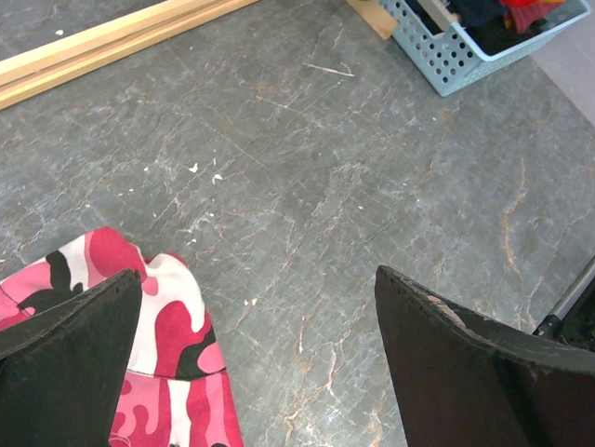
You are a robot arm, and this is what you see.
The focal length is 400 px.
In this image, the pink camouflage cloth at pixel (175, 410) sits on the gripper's left.
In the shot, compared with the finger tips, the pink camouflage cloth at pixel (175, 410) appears lower.
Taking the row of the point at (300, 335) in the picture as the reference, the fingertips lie above it.
